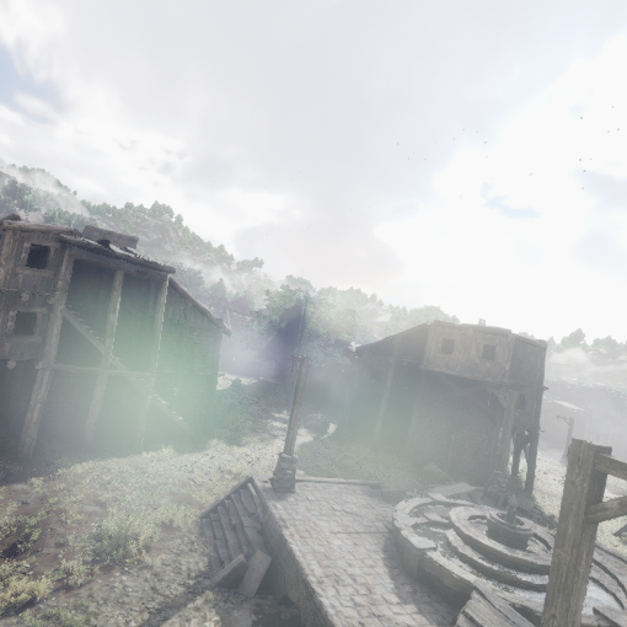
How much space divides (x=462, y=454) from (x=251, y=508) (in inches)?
696

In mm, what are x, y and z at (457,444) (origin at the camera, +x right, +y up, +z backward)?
(9415, -8674, -25828)

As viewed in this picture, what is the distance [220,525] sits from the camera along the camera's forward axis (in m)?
12.7

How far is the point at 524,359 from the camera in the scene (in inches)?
1011

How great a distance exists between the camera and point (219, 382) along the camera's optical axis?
38733mm

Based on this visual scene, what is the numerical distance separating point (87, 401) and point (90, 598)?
40.9 feet

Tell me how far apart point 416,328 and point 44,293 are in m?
22.0

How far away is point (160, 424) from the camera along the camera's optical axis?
22203 mm

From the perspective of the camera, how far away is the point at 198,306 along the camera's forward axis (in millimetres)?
23591

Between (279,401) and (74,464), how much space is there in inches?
903

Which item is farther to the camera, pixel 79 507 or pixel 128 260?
pixel 128 260

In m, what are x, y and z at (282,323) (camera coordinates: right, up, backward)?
(-2.93, -1.09, -35.93)

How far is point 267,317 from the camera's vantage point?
3574cm

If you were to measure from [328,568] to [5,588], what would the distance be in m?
7.58

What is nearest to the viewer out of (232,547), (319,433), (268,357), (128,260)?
(232,547)

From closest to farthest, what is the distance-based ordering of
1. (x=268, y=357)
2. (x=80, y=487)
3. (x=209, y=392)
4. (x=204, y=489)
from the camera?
(x=80, y=487) → (x=204, y=489) → (x=209, y=392) → (x=268, y=357)

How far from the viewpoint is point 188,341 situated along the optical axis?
23334mm

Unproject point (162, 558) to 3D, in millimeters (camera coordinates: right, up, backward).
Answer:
(-4343, -7090, -10842)

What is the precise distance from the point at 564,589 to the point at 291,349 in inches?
1253

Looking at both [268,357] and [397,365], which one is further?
[268,357]

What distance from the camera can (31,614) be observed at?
802cm

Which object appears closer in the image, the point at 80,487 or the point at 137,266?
the point at 80,487

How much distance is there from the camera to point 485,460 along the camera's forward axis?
2523cm
